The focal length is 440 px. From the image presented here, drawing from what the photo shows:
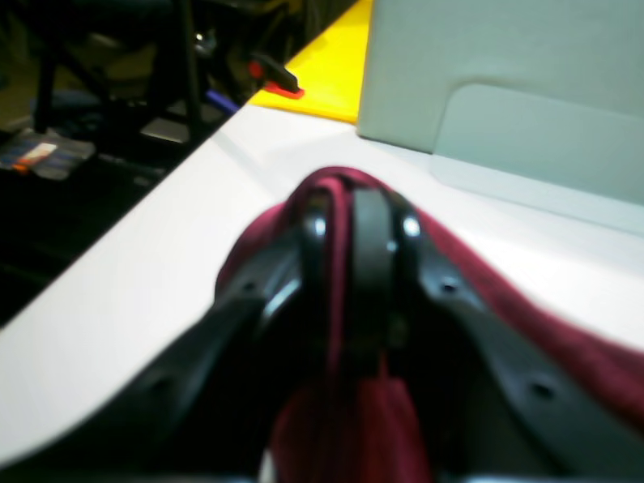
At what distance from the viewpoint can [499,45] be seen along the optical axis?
44.7 cm

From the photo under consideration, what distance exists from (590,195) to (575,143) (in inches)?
2.89

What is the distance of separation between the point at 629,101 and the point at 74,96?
1.330 meters

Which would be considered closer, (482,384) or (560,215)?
(482,384)

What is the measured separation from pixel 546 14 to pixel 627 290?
277 mm

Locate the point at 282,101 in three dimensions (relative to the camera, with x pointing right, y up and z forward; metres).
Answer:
(-0.055, 0.199, 0.636)

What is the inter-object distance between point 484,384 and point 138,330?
0.327 m

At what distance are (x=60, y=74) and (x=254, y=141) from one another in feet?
3.146

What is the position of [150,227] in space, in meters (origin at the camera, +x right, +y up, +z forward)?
(-0.163, 0.013, 0.432)

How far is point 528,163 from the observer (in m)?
0.517

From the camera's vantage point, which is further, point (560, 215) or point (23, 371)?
point (560, 215)

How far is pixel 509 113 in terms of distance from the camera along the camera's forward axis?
489mm

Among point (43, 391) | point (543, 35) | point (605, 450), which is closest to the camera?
point (605, 450)

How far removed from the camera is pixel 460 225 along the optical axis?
45.9cm

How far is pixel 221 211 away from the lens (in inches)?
17.98

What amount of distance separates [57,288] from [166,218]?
0.371 feet

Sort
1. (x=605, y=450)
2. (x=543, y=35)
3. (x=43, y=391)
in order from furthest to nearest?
(x=543, y=35), (x=43, y=391), (x=605, y=450)

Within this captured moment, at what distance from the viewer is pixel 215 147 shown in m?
0.545

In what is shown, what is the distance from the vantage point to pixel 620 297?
0.390 m

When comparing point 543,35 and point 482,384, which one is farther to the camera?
point 543,35

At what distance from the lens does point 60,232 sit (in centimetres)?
75.7

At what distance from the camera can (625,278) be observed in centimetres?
41.0

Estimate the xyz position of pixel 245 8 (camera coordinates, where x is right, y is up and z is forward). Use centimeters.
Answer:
(-11.0, 33.7, 64.9)
